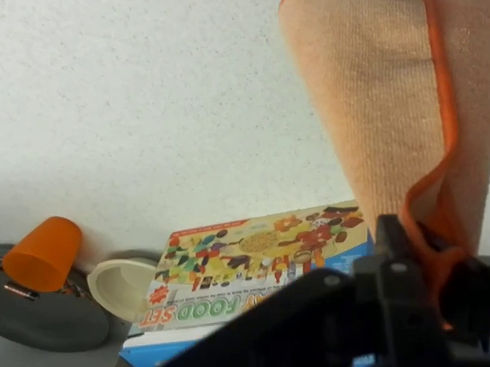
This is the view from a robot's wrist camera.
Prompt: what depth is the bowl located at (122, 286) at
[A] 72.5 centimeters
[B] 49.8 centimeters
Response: A

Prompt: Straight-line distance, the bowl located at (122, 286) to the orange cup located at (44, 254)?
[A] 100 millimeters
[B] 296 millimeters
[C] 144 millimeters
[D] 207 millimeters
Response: C

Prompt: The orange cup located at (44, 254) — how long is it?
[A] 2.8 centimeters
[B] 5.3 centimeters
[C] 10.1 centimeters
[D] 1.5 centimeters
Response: C

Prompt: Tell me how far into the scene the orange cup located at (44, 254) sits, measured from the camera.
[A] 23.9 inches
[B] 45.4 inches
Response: A

